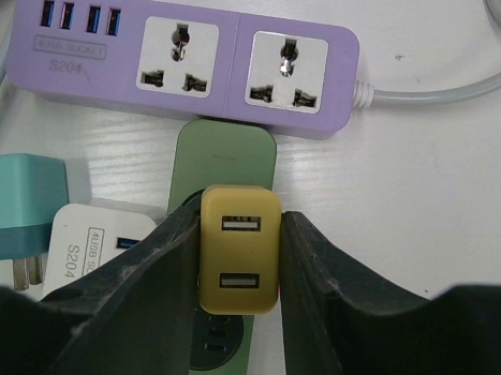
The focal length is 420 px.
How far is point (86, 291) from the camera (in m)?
0.07
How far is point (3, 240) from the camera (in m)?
0.18
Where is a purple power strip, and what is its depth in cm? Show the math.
Pixel: (190, 62)
Edge pixels: (12, 37), (354, 86)
Span in pixels = √((354 − 12)² + (86 − 37)²) = 345 px
True span ≈ 15.6 cm
Depth = focal length × true span ÷ span in pixels = 420 × 15.6 ÷ 345 = 19.0 cm
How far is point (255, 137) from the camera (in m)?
0.19
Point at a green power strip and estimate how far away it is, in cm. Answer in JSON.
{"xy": [223, 161], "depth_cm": 18.7}
